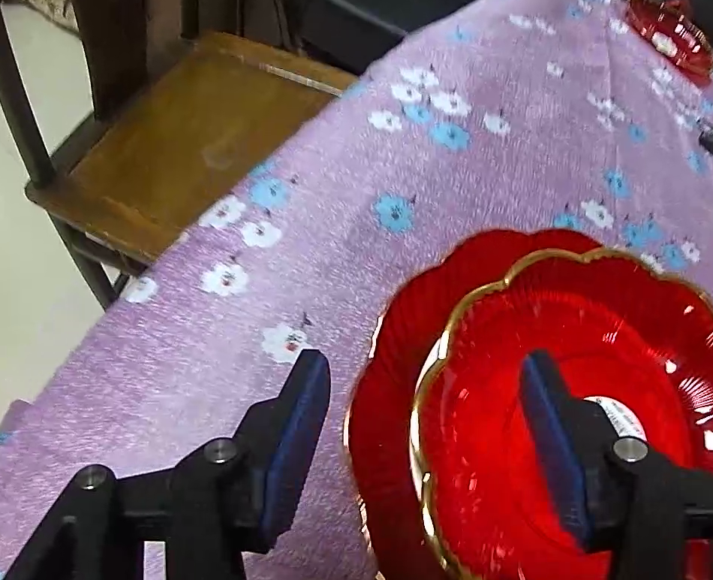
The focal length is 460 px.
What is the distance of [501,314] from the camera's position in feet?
0.55

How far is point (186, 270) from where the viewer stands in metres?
0.20

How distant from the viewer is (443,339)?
0.504 feet

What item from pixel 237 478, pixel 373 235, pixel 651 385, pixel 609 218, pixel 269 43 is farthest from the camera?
pixel 269 43

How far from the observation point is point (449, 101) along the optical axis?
0.950 ft

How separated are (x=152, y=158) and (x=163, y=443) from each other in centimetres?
49.6

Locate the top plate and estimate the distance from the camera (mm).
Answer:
(655,371), 175 mm

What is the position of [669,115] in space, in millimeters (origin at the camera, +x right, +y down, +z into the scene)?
(335, -184, 387)

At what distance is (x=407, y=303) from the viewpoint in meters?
0.17

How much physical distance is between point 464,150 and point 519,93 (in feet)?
0.32

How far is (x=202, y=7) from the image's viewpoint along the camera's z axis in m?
1.08

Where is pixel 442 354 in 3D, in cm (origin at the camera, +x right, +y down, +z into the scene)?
(2.8, 2.2, 15.2)

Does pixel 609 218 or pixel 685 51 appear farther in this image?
pixel 685 51

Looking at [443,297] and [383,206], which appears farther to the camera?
[383,206]

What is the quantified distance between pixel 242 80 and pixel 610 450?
28.35 inches

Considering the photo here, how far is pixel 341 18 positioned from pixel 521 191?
96.0 cm

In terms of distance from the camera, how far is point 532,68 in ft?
1.12

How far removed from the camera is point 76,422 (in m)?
0.16
